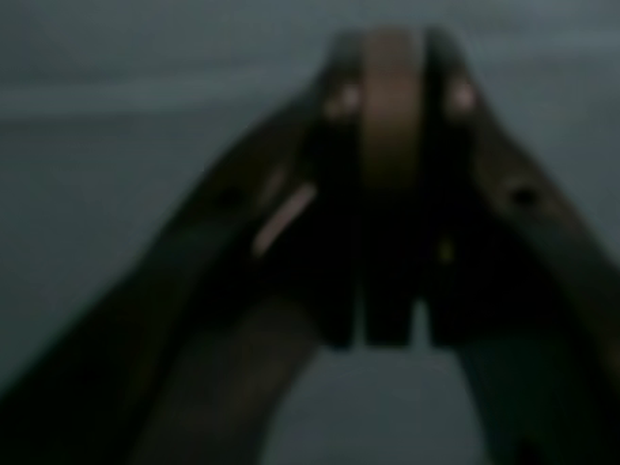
Tell me the distance from the viewpoint to point column 3, row 305. [centimetres] Digits only.
Answer:
22.8
Which lies at a shorter distance from the camera: point column 492, row 155 or point column 555, row 163?
Answer:
point column 492, row 155
Depth to point column 480, row 22, please. [centimetres] Digits only.
Answer:
21.8
Point column 269, row 185 — depth, in centimetres? Digits only.
Answer:
8.8
Is point column 46, row 280 in excess of 40 centimetres from the lens?
Answer:
no
Distance from point column 480, row 22 to point column 555, row 163, in centimetres? Digits only.
Answer:
4.9
